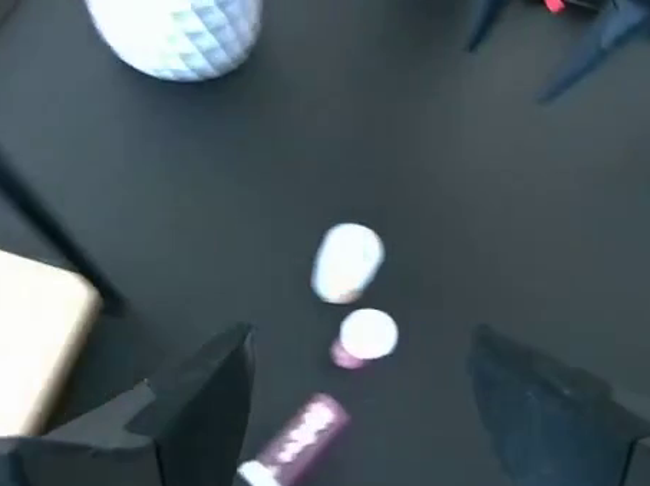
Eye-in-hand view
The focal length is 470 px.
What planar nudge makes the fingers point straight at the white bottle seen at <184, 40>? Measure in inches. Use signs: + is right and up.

(-4.4, 3.6)

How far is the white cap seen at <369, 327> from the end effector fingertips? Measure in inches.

5.7

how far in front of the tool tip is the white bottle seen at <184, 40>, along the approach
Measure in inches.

10.8

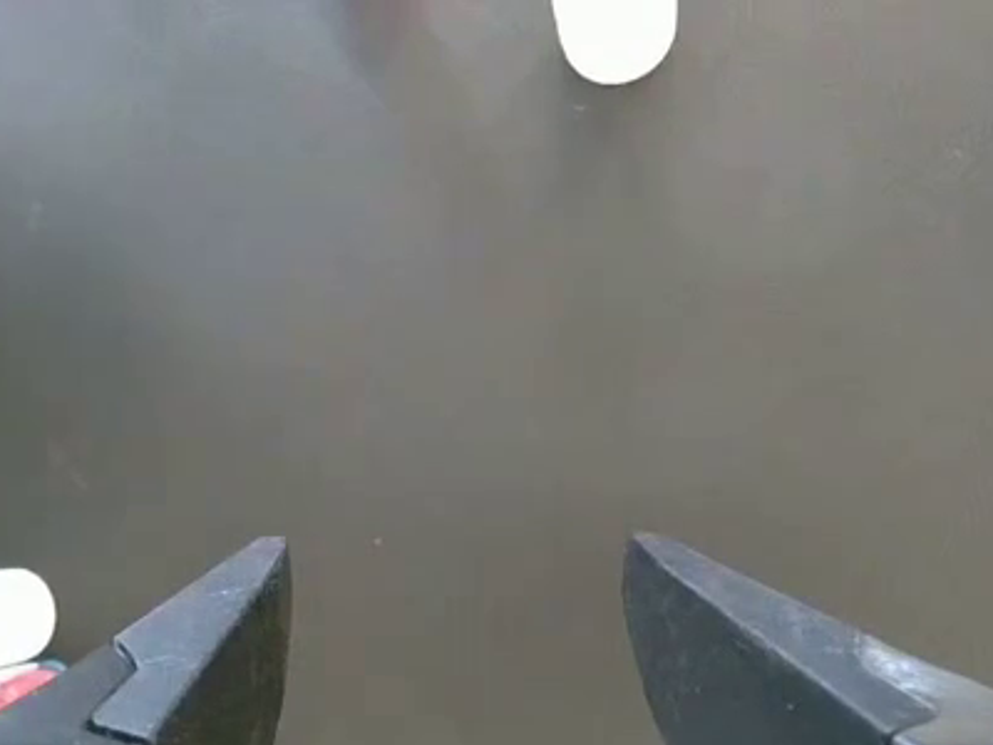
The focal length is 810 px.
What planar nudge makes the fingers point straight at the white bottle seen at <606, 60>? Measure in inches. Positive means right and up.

(1.9, 3.1)

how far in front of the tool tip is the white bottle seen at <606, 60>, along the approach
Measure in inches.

6.5

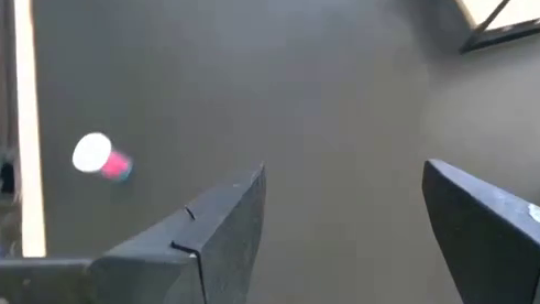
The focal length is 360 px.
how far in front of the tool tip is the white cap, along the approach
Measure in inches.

7.2

